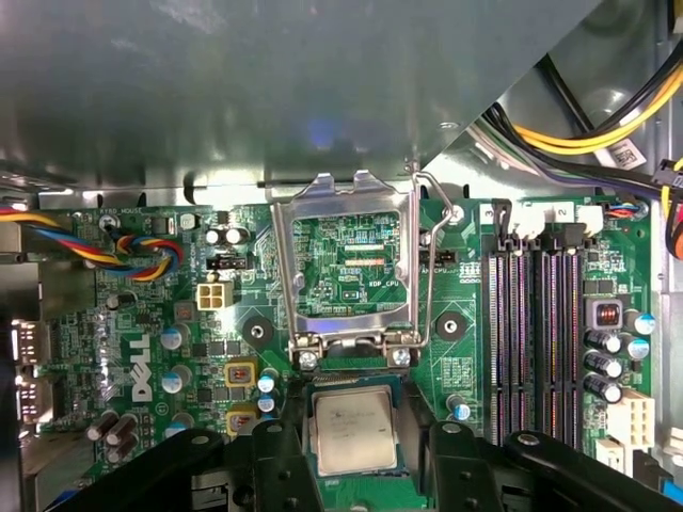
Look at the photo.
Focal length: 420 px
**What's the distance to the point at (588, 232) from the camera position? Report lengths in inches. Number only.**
5.8

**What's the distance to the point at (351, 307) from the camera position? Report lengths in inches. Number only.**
6.5

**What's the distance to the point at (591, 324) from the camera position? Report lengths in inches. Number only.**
6.3

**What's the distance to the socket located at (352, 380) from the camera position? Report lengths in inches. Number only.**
6.4

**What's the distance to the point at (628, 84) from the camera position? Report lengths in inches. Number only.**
6.9

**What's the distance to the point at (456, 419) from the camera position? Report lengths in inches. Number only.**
6.5

